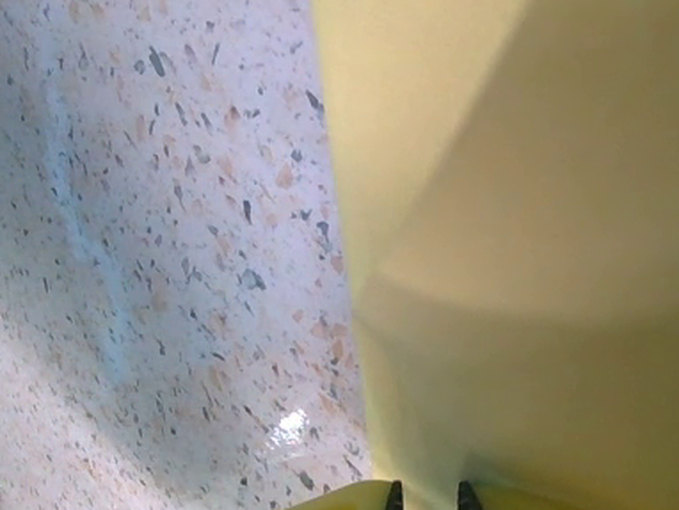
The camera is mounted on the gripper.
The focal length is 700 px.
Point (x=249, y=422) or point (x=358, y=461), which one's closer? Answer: point (x=358, y=461)
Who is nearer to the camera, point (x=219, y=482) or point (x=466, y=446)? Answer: point (x=466, y=446)
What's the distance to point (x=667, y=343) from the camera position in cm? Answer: roughly 6.3 centimetres
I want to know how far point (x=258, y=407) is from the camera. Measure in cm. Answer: roughly 12.7 centimetres
